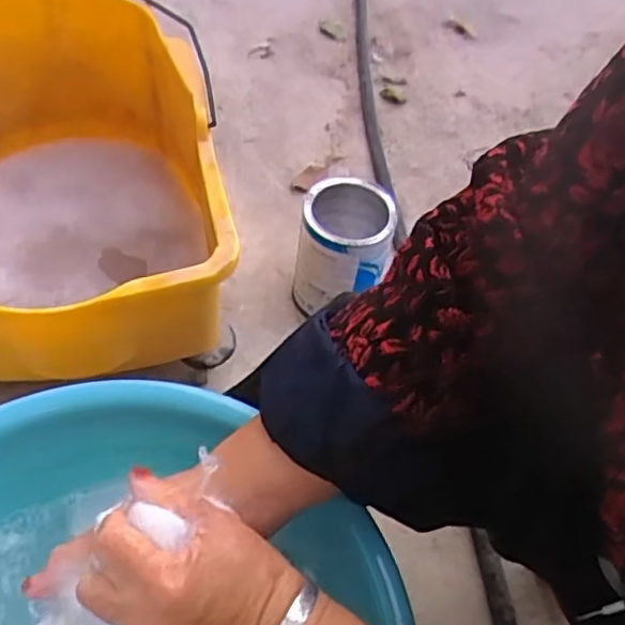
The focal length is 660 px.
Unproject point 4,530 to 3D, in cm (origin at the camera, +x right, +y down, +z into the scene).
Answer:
(-23.0, 16.3, 49.5)

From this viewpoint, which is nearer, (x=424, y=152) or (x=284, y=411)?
(x=284, y=411)

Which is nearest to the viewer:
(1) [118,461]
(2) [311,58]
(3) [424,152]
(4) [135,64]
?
(1) [118,461]

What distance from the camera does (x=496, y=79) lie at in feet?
4.775

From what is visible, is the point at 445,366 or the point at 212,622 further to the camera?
the point at 445,366

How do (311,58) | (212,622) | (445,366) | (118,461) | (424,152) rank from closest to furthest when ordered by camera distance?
(212,622)
(445,366)
(118,461)
(424,152)
(311,58)

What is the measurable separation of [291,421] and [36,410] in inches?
7.95

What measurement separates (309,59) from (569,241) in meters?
1.247

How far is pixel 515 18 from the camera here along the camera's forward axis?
65.43 inches

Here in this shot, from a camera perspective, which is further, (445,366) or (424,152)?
(424,152)

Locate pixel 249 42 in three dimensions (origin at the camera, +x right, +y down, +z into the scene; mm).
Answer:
(-138, -596, 1463)

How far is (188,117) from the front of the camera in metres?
0.838

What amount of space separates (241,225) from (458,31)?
0.867 meters

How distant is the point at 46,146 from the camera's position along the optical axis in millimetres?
941

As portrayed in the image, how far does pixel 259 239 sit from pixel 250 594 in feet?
2.624

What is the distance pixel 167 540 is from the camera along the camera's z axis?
337 millimetres

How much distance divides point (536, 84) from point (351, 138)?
0.404 m

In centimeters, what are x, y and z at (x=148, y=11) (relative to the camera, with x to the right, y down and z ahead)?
(-20.1, -36.9, 81.2)

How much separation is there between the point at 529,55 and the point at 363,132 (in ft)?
1.856

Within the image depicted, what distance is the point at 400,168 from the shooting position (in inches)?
48.31

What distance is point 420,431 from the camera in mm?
374

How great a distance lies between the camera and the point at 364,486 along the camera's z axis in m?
0.374

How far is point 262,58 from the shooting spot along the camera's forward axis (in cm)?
141.0
